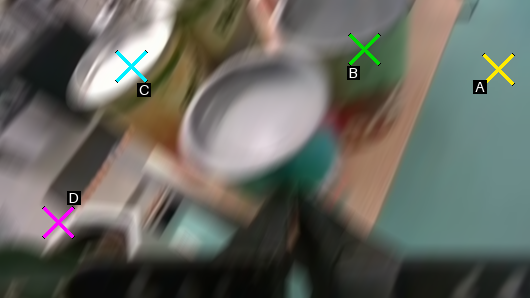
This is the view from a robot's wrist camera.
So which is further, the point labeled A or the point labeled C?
The point labeled A
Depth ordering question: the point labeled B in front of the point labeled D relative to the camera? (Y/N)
Y
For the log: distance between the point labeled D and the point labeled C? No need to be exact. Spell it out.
Eighty-four inches
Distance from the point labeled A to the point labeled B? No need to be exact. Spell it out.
Twelve inches
